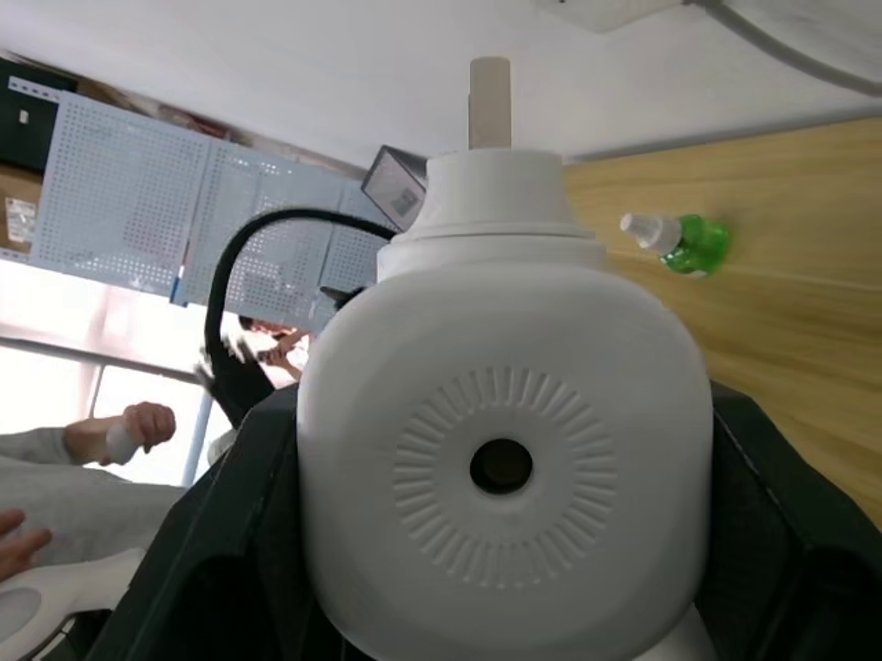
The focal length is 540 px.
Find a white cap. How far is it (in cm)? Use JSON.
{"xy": [656, 233], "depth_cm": 39.0}
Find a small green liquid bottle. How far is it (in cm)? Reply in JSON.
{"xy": [691, 244], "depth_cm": 40.0}
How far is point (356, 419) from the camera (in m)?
0.070
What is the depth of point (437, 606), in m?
0.071
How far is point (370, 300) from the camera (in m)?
0.071
